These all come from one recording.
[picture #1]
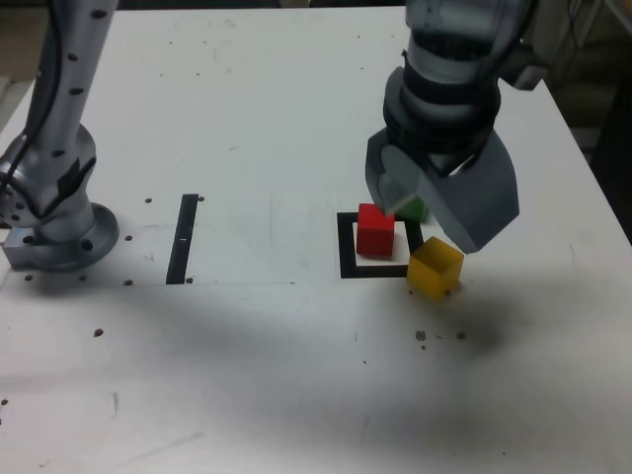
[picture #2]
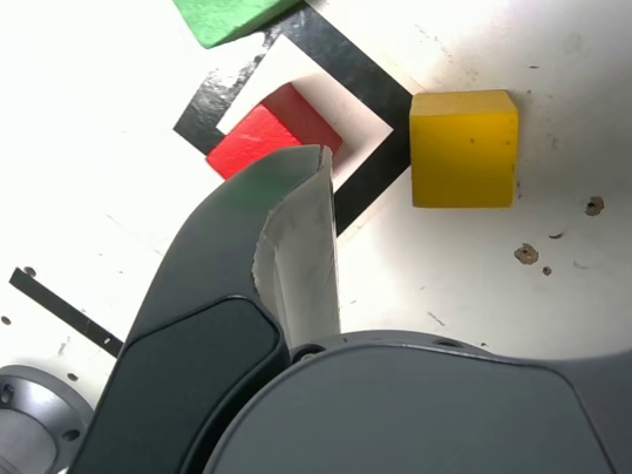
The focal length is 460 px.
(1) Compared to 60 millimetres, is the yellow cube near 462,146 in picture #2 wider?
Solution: No.
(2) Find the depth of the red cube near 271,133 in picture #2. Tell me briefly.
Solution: About 193 millimetres from the camera.
